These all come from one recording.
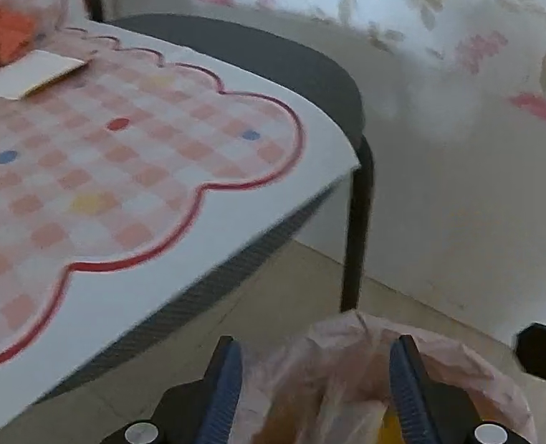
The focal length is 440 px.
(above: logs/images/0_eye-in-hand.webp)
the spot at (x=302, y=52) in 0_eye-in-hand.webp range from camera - 34.6 centimetres
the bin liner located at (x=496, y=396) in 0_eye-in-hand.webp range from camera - 33.6 centimetres
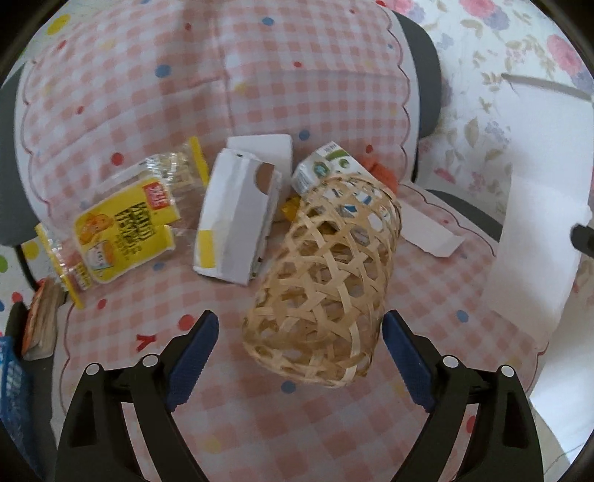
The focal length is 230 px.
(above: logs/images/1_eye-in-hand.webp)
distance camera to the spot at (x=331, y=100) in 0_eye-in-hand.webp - 29.7 centimetres
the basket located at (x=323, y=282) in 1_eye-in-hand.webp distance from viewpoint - 10.6 centimetres
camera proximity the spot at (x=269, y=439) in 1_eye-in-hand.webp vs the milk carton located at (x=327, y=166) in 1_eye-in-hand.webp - The spot at (x=269, y=439) in 1_eye-in-hand.webp
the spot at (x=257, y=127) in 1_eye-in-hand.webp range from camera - 22.9 centimetres
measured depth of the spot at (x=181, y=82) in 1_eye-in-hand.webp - 15.6 centimetres
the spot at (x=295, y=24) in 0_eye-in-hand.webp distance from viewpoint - 59.3 centimetres
